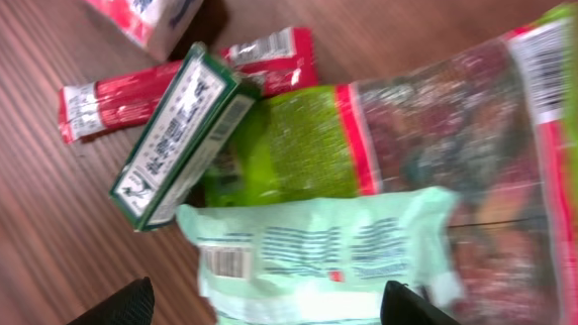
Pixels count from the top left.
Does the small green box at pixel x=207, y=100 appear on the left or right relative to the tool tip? The small green box? left.
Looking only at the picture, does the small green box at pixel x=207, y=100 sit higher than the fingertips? Yes.
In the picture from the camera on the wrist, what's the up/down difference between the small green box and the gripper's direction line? Target offset 4.1 cm up.
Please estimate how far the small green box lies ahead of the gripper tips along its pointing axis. About 7.6 cm along the axis.
